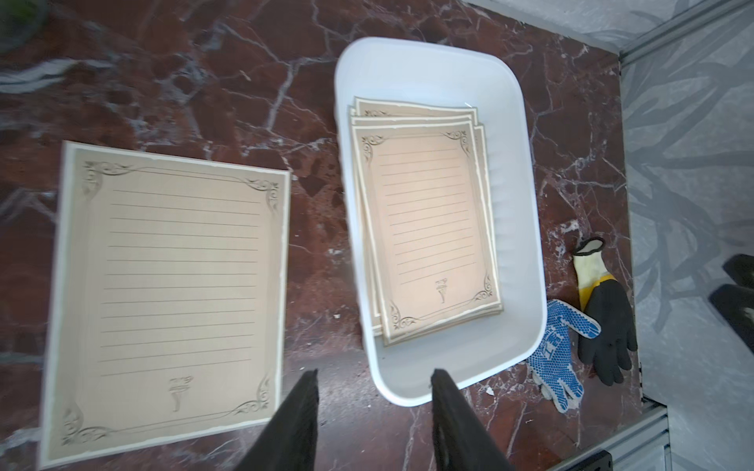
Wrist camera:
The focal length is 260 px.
Looking at this picture, how long is the white storage box located at column 386, row 69?
I'd guess 354 millimetres.
How far off is the tan stationery paper located at column 163, row 364 from whoever took this picture?
Around 249 millimetres.
If I drew a straight line from the white storage box located at column 386, row 69 to the tan stationery paper located at column 163, row 364, how long would it be?
Somewhere around 364 millimetres.
How far is the white storage box located at column 386, row 69 from where the picture was taken?
Depth: 301 millimetres.
